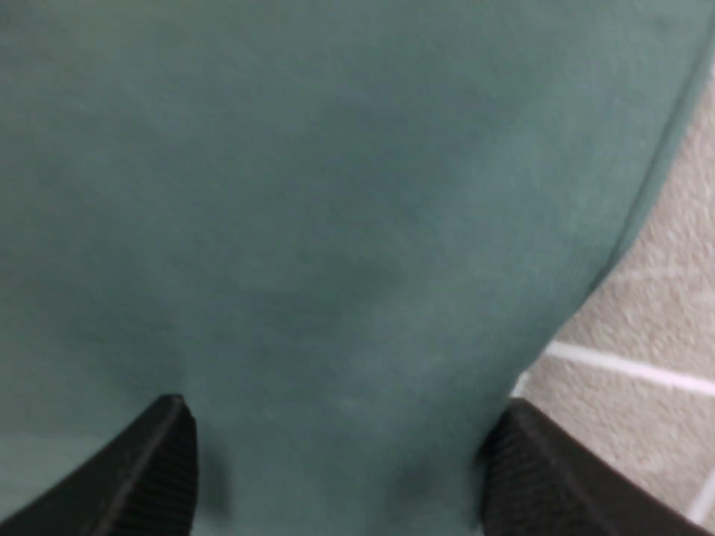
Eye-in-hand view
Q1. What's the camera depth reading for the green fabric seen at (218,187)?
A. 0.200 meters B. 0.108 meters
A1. B. 0.108 meters

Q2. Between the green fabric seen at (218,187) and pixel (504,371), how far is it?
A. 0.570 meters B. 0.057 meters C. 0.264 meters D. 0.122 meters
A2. B. 0.057 meters

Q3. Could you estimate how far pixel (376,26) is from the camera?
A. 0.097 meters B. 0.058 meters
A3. A. 0.097 meters

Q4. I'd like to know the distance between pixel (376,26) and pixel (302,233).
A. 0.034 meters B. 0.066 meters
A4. A. 0.034 meters

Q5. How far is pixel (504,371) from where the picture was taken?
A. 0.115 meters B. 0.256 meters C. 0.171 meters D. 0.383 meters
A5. A. 0.115 meters

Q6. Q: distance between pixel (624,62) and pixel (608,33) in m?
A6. 0.005 meters

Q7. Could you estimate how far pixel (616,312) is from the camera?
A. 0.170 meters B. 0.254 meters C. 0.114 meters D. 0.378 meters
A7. C. 0.114 meters

